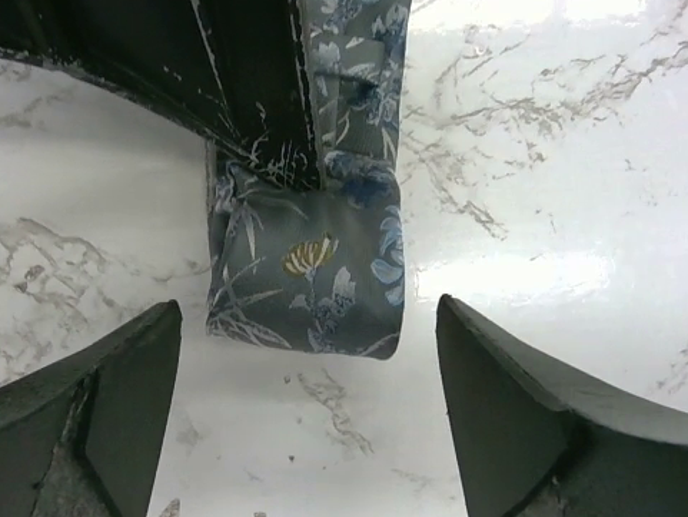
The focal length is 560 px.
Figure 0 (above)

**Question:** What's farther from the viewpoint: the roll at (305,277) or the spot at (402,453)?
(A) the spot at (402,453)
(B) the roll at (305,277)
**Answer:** A

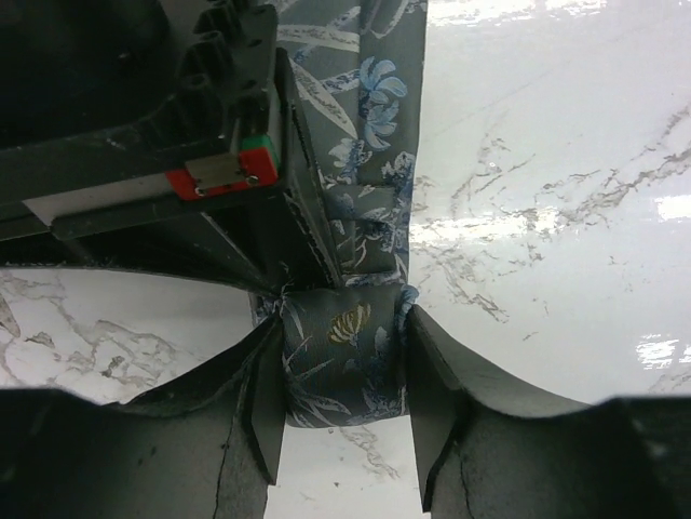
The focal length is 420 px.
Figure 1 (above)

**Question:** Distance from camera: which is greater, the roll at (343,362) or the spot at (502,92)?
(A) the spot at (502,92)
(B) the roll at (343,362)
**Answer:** A

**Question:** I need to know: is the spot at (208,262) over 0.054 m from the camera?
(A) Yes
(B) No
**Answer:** A

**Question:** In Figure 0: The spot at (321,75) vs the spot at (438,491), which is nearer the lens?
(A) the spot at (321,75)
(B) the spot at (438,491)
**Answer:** A

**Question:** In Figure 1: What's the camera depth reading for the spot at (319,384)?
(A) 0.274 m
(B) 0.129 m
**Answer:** B

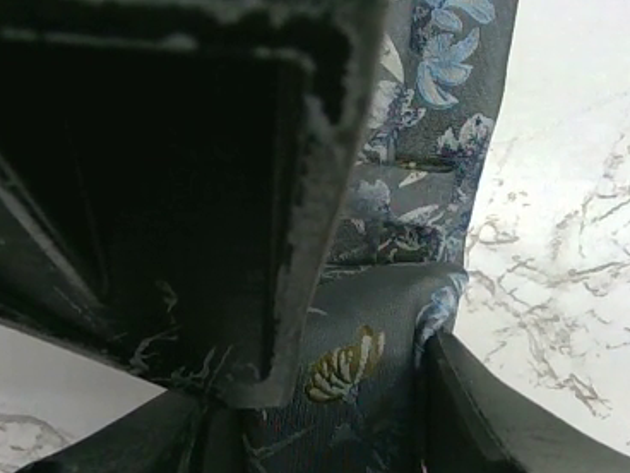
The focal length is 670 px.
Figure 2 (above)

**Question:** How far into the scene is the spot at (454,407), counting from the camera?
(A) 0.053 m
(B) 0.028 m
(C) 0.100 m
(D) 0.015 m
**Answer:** C

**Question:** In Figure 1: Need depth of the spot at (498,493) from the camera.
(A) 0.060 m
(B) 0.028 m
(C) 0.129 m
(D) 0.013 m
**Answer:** A

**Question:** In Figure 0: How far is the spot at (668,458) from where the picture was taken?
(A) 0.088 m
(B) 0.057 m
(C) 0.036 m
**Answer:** B

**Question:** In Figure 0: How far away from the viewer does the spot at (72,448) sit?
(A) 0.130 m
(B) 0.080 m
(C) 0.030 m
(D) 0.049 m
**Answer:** B

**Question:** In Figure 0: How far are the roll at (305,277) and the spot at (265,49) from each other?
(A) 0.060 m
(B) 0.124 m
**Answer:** A

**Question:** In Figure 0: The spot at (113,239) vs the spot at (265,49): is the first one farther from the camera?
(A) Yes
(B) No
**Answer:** A

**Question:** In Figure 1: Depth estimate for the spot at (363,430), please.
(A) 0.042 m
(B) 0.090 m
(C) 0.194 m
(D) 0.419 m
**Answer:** C

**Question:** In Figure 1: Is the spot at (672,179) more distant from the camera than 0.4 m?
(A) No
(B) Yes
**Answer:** A

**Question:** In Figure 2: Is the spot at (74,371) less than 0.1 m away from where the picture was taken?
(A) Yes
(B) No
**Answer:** B

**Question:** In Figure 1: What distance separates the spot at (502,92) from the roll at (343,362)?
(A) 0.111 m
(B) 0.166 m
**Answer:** A

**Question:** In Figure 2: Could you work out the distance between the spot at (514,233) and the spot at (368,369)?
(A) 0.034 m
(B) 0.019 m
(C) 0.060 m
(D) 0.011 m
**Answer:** C

